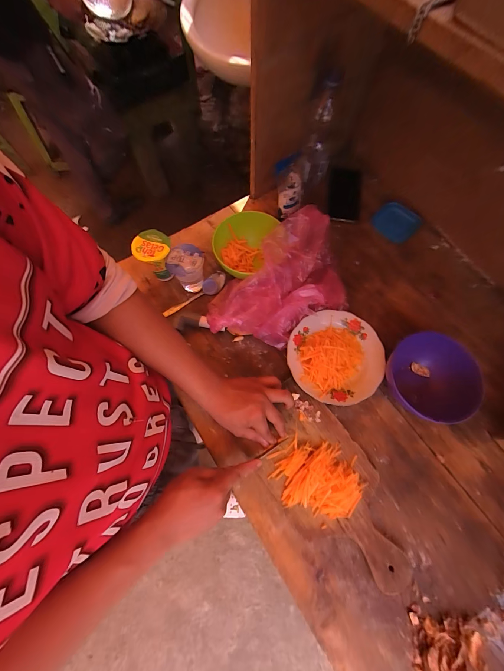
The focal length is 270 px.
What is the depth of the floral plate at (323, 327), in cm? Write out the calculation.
Edge pixels: (286, 359), (386, 359)
Physical span: about 19.1 cm
Span in pixels = 386 - 286 = 100 px
Distance from the camera = focal length * physical span / span in pixels = 270 * 19.1 / 100 = 51.6 cm
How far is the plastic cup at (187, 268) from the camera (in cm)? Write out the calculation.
Edge pixels: (187, 244), (188, 292)
Physical span: about 10.1 cm
Span in pixels = sqrt((188 - 187)^2 + (292 - 244)^2) = 48 px
Distance from the camera = focal length * physical span / span in pixels = 270 * 10.1 / 48 = 56.8 cm
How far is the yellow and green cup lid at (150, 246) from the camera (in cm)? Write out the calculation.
Edge pixels: (131, 246), (170, 246)
Physical span: about 7.6 cm
Span in pixels = 170 - 131 = 39 px
Distance from the camera = focal length * physical span / span in pixels = 270 * 7.6 / 39 = 52.6 cm
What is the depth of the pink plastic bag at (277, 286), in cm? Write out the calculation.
Edge pixels: (317, 209), (213, 332)
Physical span: about 30.6 cm
Span in pixels = sqrt((317 - 213)^2 + (332 - 209)^2) = 161 px
Distance from the camera = focal length * physical span / span in pixels = 270 * 30.6 / 161 = 51.3 cm
